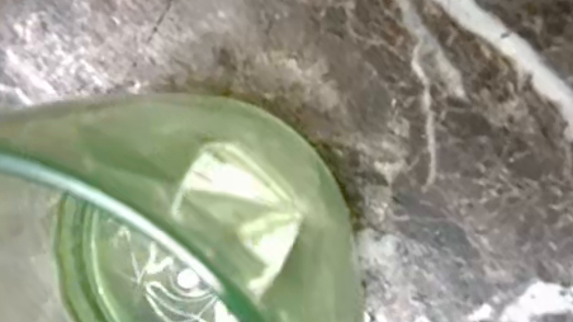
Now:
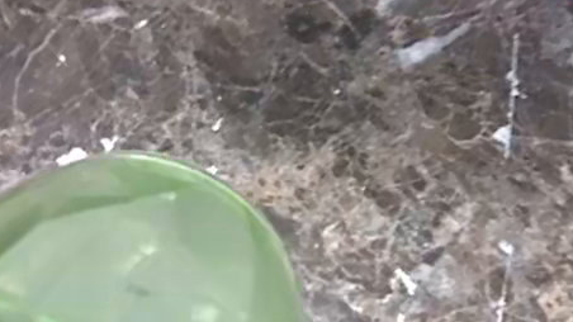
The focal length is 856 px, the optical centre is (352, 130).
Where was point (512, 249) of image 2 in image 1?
out of view
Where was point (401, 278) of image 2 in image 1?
out of view
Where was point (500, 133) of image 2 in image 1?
out of view
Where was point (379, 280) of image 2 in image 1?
out of view
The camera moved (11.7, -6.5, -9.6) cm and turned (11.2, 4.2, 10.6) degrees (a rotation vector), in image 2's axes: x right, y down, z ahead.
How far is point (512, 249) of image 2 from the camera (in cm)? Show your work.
Same point in image 1: out of view, so can't triangulate
Depth ≈ 25.7 cm
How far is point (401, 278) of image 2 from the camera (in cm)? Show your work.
Same point in image 1: out of view, so can't triangulate
Depth ≈ 25.8 cm
